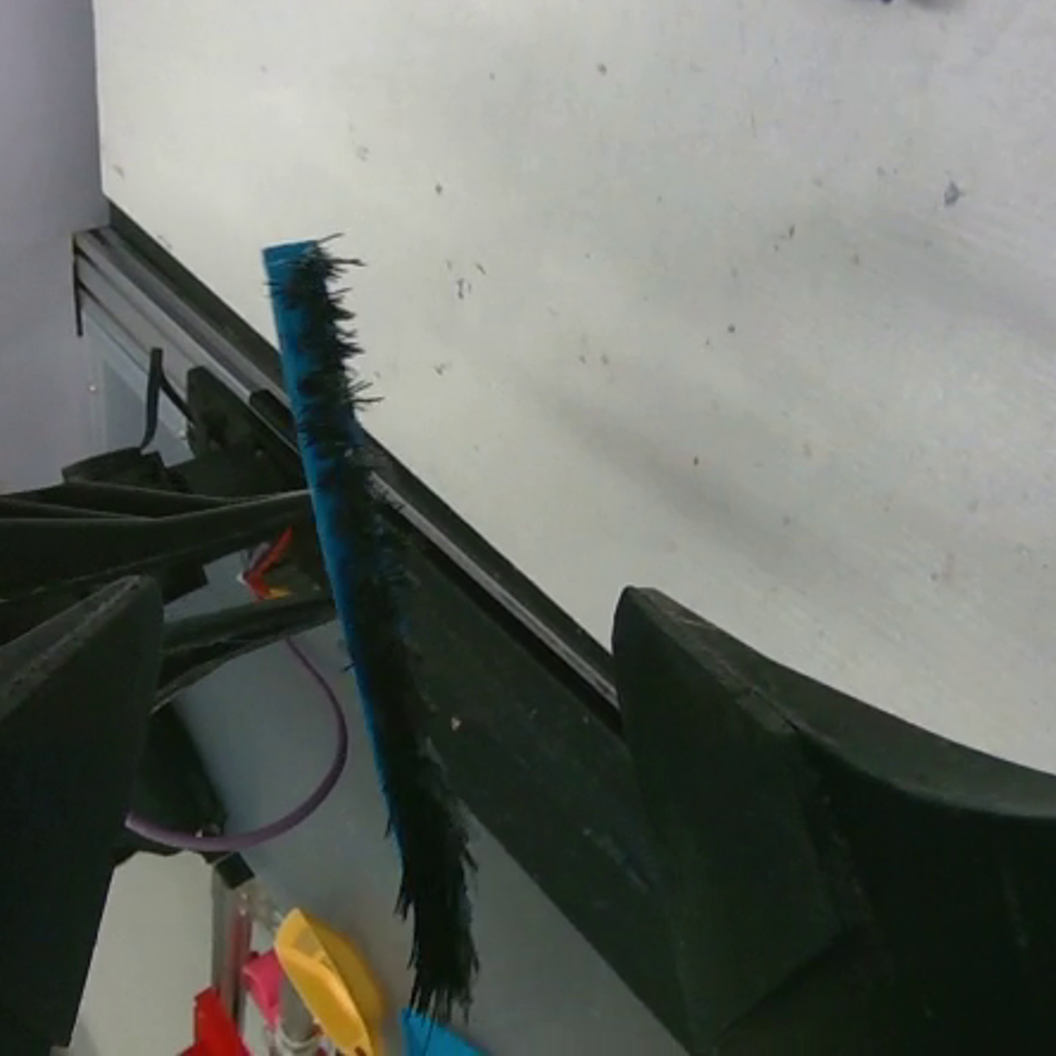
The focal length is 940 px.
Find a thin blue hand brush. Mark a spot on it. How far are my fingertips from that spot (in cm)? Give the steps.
Where the fingertips would meet: at (388, 600), depth ≈ 14.9 cm
Thin blue hand brush: at (360, 543), depth ≈ 11.8 cm
Ahead = object depth − fingertip depth = 11.8 − 14.9 = -3.1 cm
Right of the fingertips ≈ -0.3 cm
Down from the fingertips ≈ -1.1 cm
Distance = √(ahead² + right² + down²) = √((-3.1)² + (-0.3)² + (-1.1)²) = 3.3 cm
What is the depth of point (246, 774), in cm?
81.4
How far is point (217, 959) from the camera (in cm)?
98.0
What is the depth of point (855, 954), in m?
0.073
